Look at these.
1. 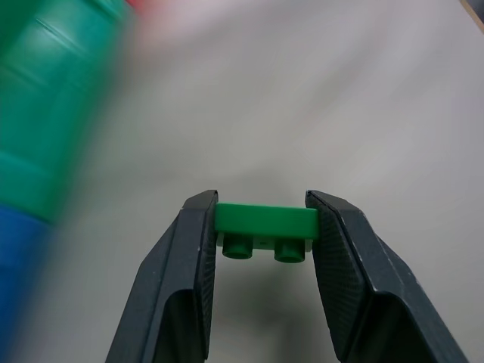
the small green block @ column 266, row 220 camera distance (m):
0.08
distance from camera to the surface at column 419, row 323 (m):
0.05
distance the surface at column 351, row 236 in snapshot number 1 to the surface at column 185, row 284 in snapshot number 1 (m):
0.04
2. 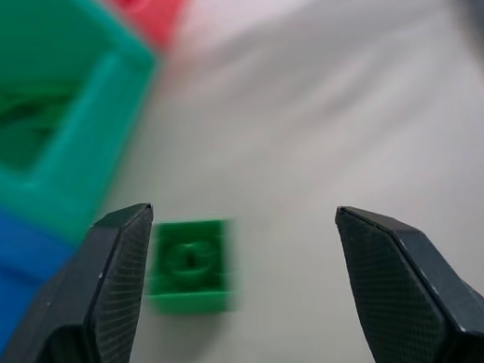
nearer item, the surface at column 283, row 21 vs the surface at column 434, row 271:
surface at column 434, row 271
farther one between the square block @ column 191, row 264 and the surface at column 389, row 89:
surface at column 389, row 89
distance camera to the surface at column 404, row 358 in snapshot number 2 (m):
0.07
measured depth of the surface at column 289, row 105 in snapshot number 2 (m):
0.22
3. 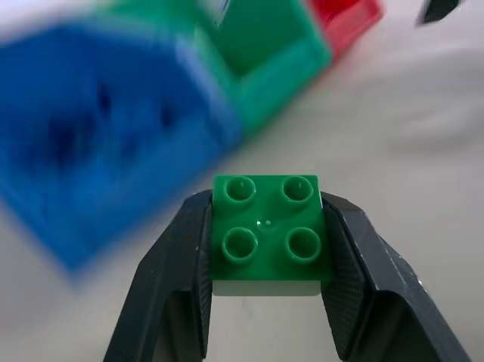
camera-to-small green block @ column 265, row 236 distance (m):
0.08
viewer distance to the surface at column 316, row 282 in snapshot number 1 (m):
0.09
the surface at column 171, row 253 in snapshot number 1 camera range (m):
0.06
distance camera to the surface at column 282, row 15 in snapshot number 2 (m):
0.28
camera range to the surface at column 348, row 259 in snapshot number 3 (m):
0.06
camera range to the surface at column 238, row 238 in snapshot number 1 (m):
0.09
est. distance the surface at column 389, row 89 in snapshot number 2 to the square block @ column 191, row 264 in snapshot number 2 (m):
0.15
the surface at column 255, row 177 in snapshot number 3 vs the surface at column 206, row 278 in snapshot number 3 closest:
surface at column 206, row 278 in snapshot number 3
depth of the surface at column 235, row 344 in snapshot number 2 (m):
0.13
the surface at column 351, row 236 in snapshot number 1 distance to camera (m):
0.07
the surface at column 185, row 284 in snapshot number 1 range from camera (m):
0.06
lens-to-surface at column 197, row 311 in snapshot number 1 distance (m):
0.06
